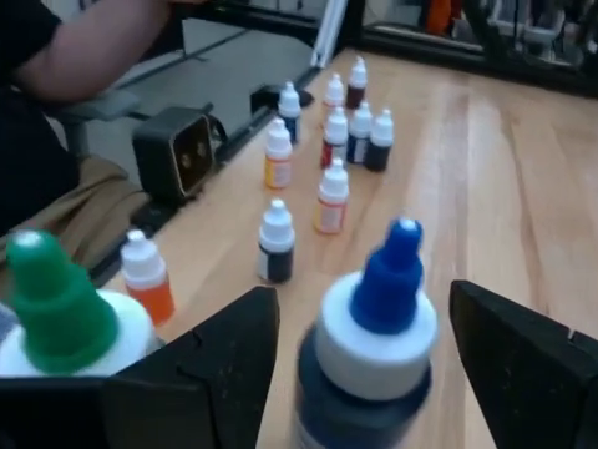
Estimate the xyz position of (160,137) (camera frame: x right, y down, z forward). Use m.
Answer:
(-0.080, -0.050, 0.239)

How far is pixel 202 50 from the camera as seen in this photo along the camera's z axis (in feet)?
10.057

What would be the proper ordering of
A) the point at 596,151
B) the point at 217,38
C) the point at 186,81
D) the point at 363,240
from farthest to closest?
1. the point at 217,38
2. the point at 186,81
3. the point at 596,151
4. the point at 363,240

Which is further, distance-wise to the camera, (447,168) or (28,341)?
(447,168)

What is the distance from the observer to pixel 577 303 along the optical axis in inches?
8.85

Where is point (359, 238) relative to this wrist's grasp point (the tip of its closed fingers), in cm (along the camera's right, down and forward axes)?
(2.1, -1.0, 15.0)

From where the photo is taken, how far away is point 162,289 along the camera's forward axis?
0.624ft

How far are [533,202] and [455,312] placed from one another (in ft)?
0.843

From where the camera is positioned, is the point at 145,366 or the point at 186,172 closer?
the point at 145,366

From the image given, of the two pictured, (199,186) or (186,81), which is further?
(186,81)

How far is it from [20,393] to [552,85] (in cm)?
65.0

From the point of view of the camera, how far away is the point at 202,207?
27.3 centimetres

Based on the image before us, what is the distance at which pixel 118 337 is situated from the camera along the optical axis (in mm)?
77

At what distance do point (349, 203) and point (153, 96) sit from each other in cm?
237.5

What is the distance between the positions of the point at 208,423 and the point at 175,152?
0.675 ft

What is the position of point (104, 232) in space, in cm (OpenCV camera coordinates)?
(-25.7, 1.1, 55.2)

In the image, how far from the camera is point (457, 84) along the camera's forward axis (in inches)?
20.28

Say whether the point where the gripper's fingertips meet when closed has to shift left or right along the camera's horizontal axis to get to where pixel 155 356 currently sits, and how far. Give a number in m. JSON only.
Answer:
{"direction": "left", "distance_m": 0.042}

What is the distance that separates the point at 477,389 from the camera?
0.287 feet

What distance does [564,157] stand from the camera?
374mm

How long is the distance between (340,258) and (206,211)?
0.310 ft

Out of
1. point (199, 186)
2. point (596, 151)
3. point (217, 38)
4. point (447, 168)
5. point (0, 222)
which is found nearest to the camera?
point (199, 186)

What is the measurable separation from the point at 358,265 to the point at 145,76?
274.6 cm

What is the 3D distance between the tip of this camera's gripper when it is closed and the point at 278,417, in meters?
0.087

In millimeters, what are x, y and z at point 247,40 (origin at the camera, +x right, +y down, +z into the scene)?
(-418, -1506, 3346)

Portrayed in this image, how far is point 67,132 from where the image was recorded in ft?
2.345

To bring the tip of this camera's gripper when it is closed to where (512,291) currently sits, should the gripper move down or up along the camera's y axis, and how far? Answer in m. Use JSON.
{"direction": "down", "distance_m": 0.020}
